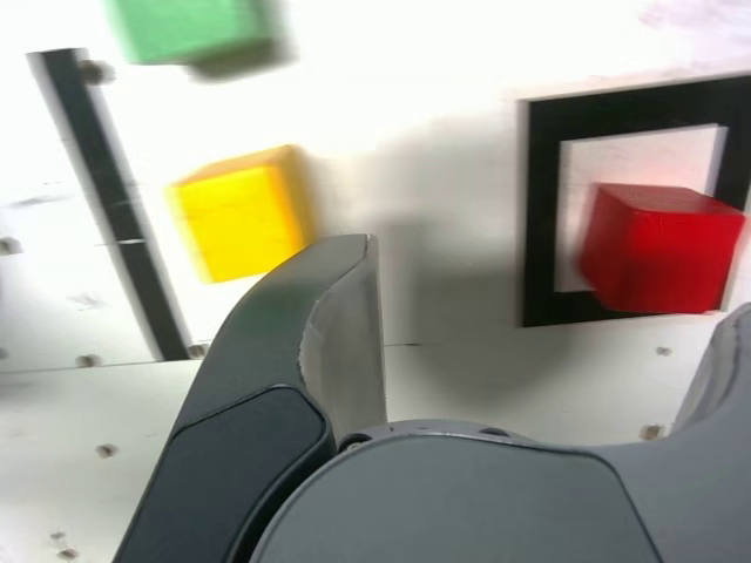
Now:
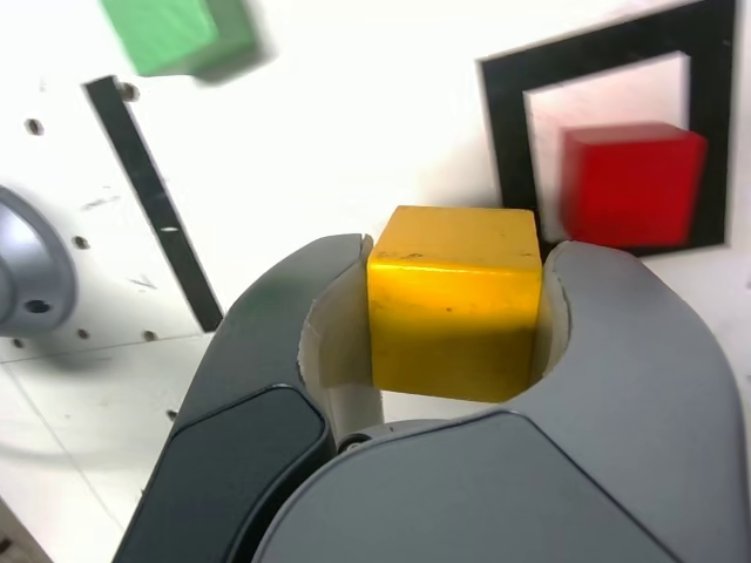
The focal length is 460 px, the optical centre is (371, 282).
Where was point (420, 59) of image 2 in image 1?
[461, 89]
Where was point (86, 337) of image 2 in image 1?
[3, 357]
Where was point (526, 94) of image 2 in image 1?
[563, 144]
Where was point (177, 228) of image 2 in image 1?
[144, 240]
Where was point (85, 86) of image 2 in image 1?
[38, 56]
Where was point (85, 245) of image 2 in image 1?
[14, 249]
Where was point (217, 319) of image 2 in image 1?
[178, 347]
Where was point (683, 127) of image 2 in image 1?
[708, 194]
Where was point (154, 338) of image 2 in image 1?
[93, 364]
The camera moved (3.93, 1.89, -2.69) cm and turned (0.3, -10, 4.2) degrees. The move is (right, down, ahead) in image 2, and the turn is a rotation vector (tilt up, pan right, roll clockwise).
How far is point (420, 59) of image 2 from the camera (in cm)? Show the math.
Same point in image 1: (461, 89)
Lens distortion: small
Corrected for the turn = (461, 89) rotated by (-0.3, 10, -4.2) degrees = (532, 73)
Disparity in x = 532 - 420 = 112 px
Pixels from centre = 532 - 371 = 161 px
Depth = (focal length · move right - pixels from centre · move ahead) / disparity = (460 · 3.93 - 161 · (-2.69)) / 112 = (1807.8 - (-433.09)) / 112 = 2240.89 / 112 = 20.0 cm
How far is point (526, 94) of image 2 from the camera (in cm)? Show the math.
Same point in image 1: (563, 144)
Lens distortion: small
Corrected for the turn = (563, 144) rotated by (-0.3, 10, -4.2) degrees = (653, 116)
Disparity in x = 653 - 526 = 127 px
Pixels from centre = 653 - 371 = 282 px
Depth = (focal length · move right - pixels from centre · move ahead) / disparity = (460 · 3.93 - 282 · (-2.69)) / 127 = (1807.8 - (-758.58)) / 127 = 2566.38 / 127 = 20.2 cm
